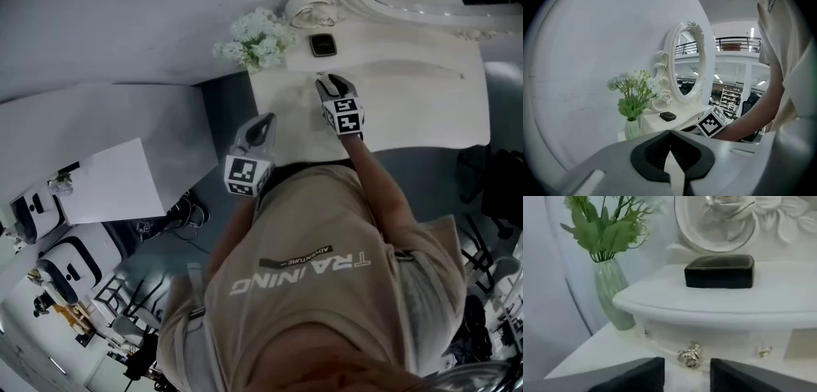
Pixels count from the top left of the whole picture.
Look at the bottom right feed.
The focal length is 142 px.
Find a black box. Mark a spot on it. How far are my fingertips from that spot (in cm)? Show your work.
Where the fingertips would meet: pixel (679, 355), depth ≈ 10.7 cm
Black box: pixel (719, 272), depth ≈ 12.7 cm
Forward = object depth - fingertip depth = 12.7 - 10.7 = 2.0 cm
Right of the fingertips ≈ 3.6 cm
Down from the fingertips ≈ -6.8 cm
Straight-line distance = √(forward² + right² + down²) = √(2.0² + 3.6² + (-6.8)²) = 7.9 cm
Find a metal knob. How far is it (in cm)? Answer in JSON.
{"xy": [688, 354], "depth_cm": 12.7}
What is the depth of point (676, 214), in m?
0.204
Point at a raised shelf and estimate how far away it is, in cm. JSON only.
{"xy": [808, 298], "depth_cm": 9.3}
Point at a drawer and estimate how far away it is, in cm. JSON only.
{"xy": [714, 335], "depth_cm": 12.1}
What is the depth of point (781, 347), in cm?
11.4
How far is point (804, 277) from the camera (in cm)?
12.8
